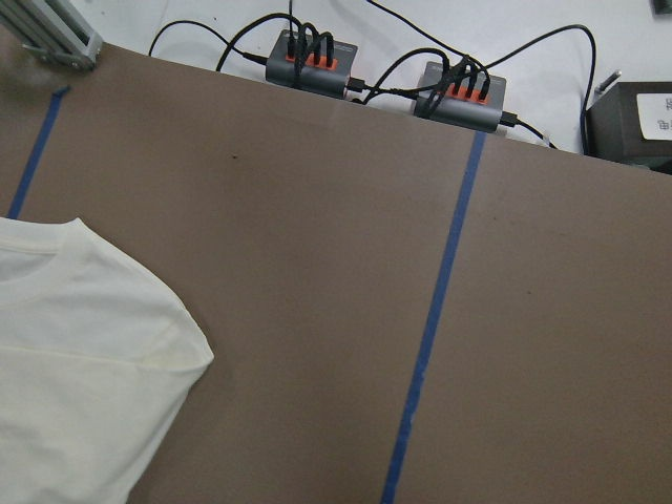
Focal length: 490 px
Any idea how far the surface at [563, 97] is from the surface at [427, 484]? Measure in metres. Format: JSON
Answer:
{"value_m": 0.446}
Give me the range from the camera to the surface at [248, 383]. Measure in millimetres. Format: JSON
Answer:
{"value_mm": 420}
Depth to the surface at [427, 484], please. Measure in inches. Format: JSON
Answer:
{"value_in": 15.8}
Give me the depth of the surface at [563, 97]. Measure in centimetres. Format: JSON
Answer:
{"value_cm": 56.2}
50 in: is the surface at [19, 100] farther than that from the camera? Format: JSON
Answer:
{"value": false}
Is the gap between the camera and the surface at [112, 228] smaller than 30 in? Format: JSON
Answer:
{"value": true}
